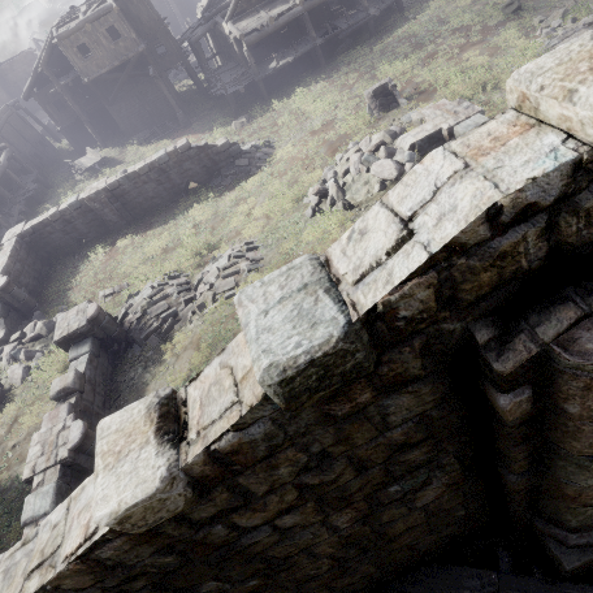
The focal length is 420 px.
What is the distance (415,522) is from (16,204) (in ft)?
107

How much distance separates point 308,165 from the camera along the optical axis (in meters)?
18.2

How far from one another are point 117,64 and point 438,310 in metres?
34.1

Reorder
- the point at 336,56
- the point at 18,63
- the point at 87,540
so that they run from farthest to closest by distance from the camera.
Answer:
the point at 18,63 → the point at 336,56 → the point at 87,540

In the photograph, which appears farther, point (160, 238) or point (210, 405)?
point (160, 238)

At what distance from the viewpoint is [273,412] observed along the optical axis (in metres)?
2.69

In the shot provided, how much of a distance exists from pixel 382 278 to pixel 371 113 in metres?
17.8

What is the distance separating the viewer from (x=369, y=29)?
1110 inches

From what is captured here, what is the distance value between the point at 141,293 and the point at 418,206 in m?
15.2

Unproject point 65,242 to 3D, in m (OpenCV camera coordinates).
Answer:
(-12.52, -2.99, 22.38)

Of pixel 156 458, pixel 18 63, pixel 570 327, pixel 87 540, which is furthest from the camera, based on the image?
pixel 18 63

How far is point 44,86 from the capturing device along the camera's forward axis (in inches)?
1348

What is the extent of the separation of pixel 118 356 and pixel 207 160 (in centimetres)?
1168

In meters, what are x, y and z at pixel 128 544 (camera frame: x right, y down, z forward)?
(-1.24, 1.81, 3.20)

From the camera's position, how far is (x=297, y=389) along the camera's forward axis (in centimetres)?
246

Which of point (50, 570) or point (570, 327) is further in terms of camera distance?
point (50, 570)

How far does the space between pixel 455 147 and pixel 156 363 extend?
42.3 ft

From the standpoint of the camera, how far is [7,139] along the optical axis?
33938 millimetres

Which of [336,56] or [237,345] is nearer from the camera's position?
[237,345]

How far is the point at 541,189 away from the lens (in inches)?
83.6

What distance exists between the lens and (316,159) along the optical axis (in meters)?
18.1

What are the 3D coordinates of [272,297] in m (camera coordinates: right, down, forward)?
(-0.15, 0.00, 2.67)

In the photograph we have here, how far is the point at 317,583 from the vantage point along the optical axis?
206 inches
